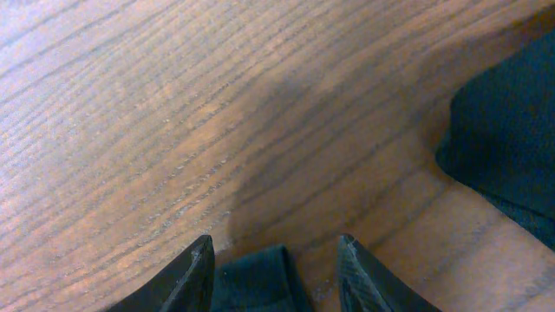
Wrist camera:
* **pixel (149,100) depth:** 13 cm
* **Euclidean pixel (149,100)–pixel (362,212):** 11 cm
* **camera depth of pixel (434,282):** 9 cm
* **depth gap pixel (17,31) vs pixel (362,212):** 7 cm
